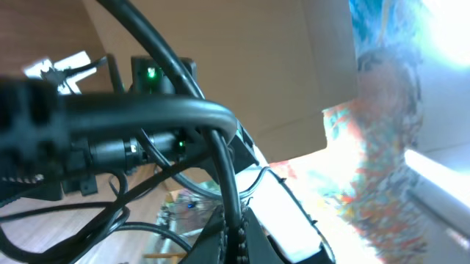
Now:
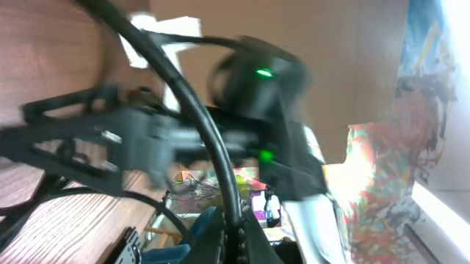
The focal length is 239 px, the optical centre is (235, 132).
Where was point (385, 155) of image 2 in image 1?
[372, 128]
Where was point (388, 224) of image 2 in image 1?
[390, 194]
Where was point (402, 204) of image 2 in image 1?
[398, 172]
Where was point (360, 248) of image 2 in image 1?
[370, 224]
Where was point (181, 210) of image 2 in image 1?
[187, 228]
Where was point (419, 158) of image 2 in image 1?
[404, 124]
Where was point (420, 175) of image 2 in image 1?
[409, 140]
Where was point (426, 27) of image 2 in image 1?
[379, 0]
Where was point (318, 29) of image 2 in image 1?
[269, 24]
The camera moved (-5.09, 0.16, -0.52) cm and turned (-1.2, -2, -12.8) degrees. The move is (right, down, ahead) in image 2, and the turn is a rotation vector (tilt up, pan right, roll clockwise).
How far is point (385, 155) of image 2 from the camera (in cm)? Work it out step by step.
Same point in image 1: (372, 128)
Lens distortion: small
Corrected for the turn = (372, 128) rotated by (1.2, 2, 12.8) degrees = (381, 155)
Parallax in x = 381 - 385 = -4 px, too small to triangulate
Depth ≈ 220.7 cm
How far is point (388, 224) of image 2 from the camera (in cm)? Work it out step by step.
Same point in image 1: (390, 194)
Lens distortion: small
Corrected for the turn = (390, 194) rotated by (1.2, 2, 12.8) degrees = (383, 224)
Parallax in x = 383 - 388 = -5 px, too small to triangulate
Depth ≈ 244.5 cm
